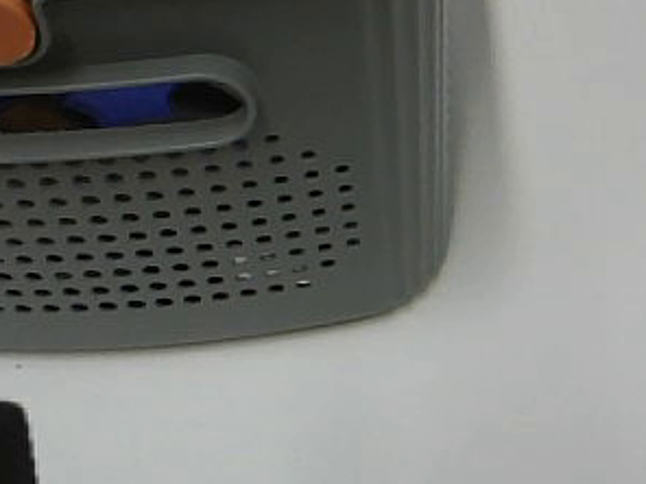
Operator: how far away is the surface at (537,90) from the camera in this shot
I need it in cm. A rough figure will do.
Robot: 51 centimetres
Operator: Camera distance of the surface at (77,463), in cm? A rough figure will do.
Robot: 41 centimetres
Operator: Estimate how far from the lens the surface at (79,112) is. I need it in cm. A rough figure will do.
Robot: 40 centimetres
Operator: Camera distance of the surface at (153,223), in cm? A rough figure will do.
Robot: 37 centimetres
